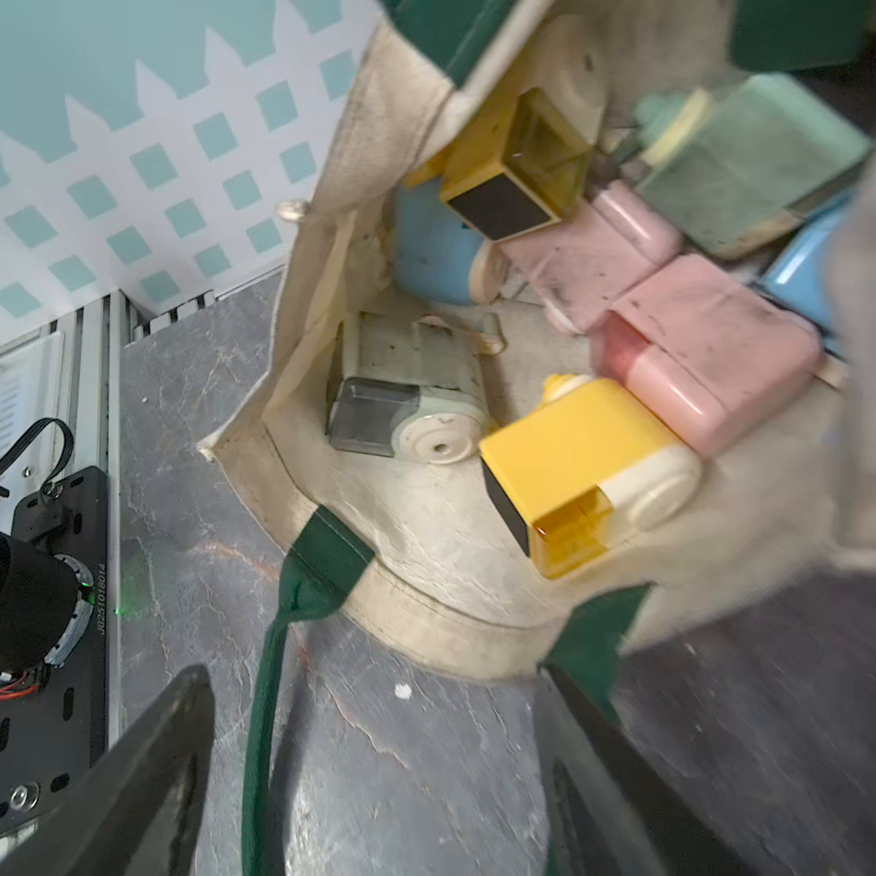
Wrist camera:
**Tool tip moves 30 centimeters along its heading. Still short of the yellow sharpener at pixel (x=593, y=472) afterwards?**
no

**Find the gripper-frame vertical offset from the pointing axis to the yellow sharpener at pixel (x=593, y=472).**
2.3 centimeters down

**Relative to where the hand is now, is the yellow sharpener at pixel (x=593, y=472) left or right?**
Right!

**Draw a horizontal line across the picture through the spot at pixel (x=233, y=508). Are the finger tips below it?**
Yes

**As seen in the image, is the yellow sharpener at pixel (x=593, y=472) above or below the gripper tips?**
Above

